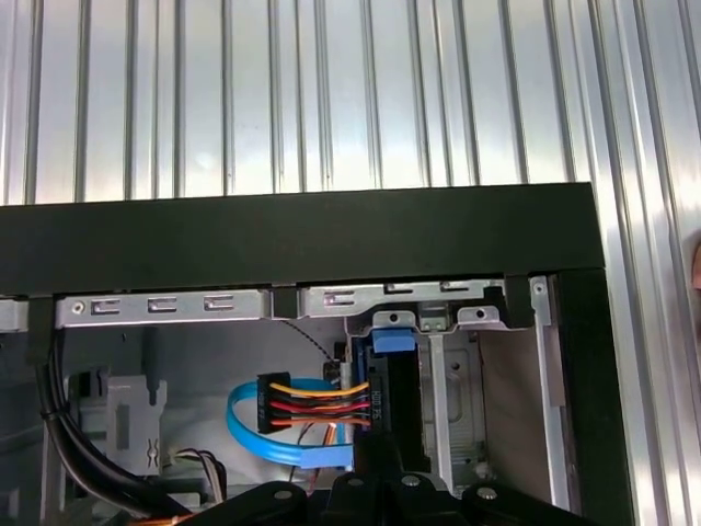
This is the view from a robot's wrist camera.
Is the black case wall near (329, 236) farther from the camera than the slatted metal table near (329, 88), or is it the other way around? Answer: the slatted metal table
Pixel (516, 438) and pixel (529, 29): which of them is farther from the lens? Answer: pixel (529, 29)
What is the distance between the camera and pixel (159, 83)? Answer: approx. 0.363m
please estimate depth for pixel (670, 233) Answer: approx. 0.350m
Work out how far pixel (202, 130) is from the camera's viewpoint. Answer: approx. 0.358m
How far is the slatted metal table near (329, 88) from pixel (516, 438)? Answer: approx. 0.298m
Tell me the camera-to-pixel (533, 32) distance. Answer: approx. 0.374m
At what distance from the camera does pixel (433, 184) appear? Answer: approx. 0.355m
